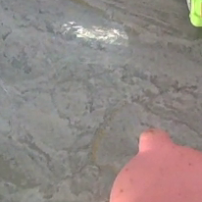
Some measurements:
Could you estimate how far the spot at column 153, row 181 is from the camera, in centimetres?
8.1
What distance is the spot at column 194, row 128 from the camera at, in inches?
4.2
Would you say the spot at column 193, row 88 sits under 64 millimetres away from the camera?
No.
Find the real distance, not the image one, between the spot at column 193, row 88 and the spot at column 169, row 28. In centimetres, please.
2.2
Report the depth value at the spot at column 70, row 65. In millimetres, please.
126
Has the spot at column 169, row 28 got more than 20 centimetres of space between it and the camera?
No.
